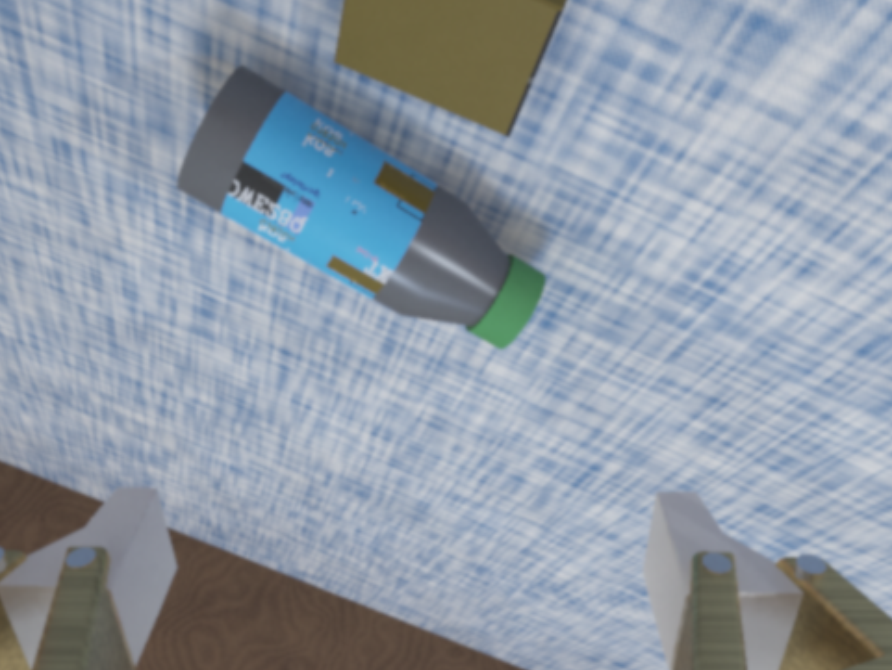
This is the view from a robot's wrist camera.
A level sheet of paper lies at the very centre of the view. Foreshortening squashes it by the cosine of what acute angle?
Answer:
~54°
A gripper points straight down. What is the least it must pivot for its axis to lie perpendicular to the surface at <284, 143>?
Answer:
~69°
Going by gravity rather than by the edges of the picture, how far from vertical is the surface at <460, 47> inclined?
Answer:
~90°
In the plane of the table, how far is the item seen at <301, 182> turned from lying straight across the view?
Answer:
~27°
